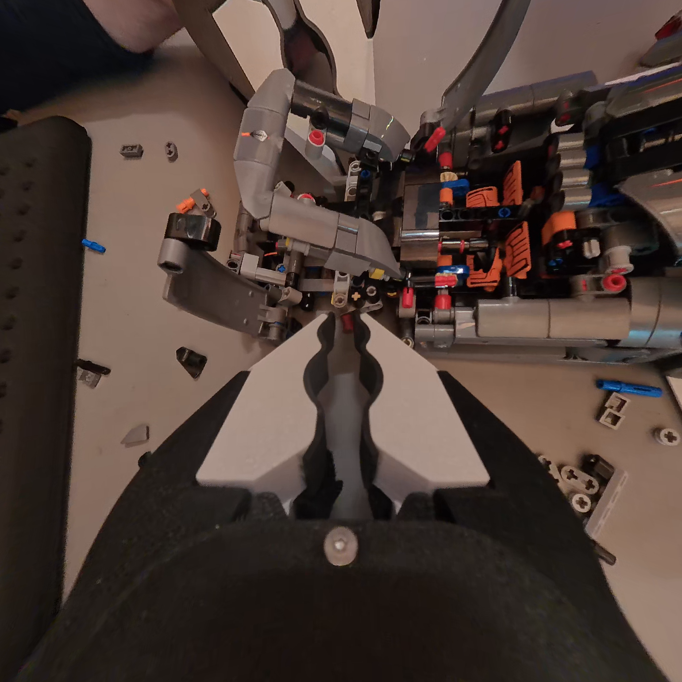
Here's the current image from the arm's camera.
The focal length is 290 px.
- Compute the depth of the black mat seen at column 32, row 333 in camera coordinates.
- 18.7 centimeters.
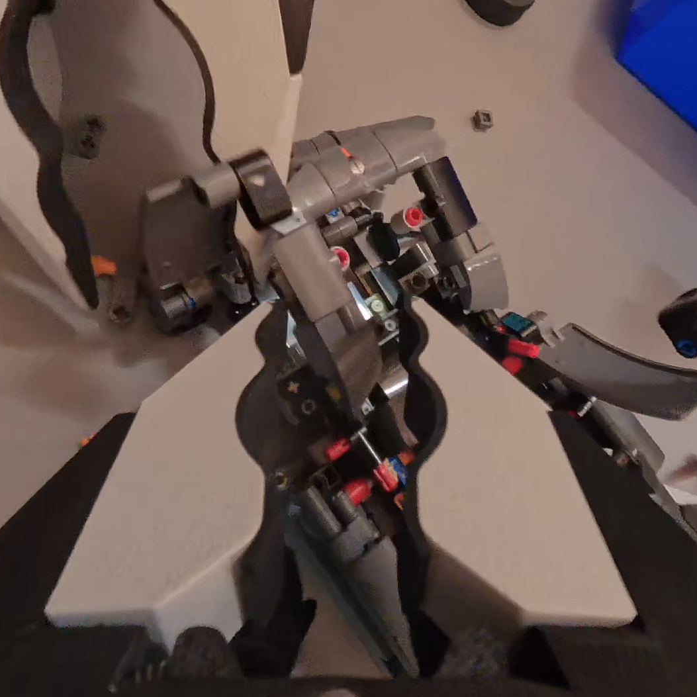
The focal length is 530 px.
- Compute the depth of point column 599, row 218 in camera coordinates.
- 29.2 centimeters.
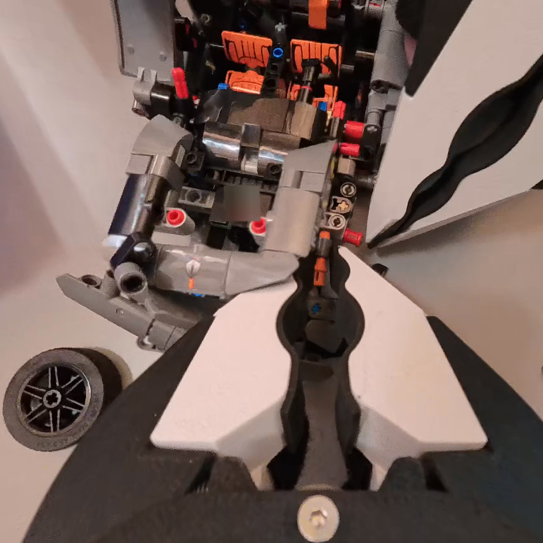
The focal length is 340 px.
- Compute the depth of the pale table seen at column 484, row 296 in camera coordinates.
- 15.8 centimeters.
